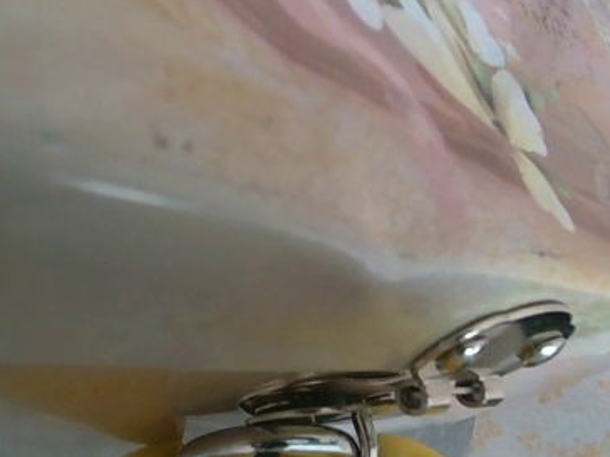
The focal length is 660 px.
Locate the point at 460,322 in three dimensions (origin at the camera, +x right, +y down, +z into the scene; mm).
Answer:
(18, 11, 79)

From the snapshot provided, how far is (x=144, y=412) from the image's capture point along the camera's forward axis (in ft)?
0.257

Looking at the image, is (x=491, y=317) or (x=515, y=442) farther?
(x=515, y=442)

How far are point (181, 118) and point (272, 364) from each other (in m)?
0.034

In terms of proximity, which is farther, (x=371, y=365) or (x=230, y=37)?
(x=371, y=365)

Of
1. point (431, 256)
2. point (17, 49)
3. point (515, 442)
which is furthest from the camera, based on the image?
point (515, 442)

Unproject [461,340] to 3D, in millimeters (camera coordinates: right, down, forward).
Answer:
(19, 14, 81)

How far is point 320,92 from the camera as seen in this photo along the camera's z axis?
2.56 inches

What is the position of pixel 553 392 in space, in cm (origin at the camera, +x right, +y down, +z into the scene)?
(23.4, 15.5, 63.1)

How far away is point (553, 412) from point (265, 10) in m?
0.643

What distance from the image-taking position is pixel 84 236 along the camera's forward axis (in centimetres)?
4.9

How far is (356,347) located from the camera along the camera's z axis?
0.075m

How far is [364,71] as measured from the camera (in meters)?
0.074

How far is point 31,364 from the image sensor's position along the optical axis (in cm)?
6.3

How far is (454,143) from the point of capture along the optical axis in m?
0.082

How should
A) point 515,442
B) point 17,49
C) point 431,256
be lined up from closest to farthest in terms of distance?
point 17,49 < point 431,256 < point 515,442

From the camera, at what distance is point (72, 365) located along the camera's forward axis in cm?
6.5

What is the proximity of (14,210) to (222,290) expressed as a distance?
2.1cm

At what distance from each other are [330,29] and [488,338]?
0.137 feet

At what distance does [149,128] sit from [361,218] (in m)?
0.022

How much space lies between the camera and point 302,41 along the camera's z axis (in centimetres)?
6.7

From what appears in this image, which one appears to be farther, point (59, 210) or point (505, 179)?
point (505, 179)
